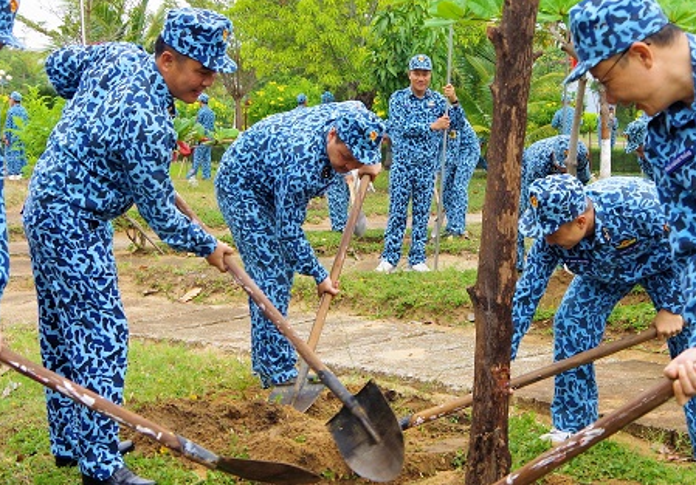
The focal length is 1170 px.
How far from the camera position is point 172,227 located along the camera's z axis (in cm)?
456

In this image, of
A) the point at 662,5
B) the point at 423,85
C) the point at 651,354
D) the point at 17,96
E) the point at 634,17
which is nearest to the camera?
the point at 634,17

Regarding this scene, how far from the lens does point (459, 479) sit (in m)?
4.52

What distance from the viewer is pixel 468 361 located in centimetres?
714

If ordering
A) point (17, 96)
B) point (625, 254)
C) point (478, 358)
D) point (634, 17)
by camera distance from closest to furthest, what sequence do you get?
point (634, 17) → point (478, 358) → point (625, 254) → point (17, 96)

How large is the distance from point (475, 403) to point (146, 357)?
143 inches

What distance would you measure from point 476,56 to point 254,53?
9.99m

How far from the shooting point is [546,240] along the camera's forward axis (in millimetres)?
4749

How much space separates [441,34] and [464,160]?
130 inches

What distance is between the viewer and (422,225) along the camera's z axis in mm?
11353

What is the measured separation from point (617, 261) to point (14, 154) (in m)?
20.3

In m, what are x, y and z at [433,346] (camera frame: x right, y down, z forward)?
(0.56, 0.68, 7.65)

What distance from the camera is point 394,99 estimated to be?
464 inches

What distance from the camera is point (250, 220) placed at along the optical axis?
617 centimetres

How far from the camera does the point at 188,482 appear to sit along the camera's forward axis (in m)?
4.74

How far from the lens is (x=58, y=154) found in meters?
4.66

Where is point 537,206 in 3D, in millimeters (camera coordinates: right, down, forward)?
(766, -144, 4691)

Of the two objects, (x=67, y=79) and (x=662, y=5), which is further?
(x=662, y=5)

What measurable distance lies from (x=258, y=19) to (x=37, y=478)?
74.2ft

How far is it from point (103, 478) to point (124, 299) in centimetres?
528

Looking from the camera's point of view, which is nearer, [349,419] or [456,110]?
[349,419]

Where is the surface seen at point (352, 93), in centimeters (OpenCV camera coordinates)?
(12, -352, 2762)
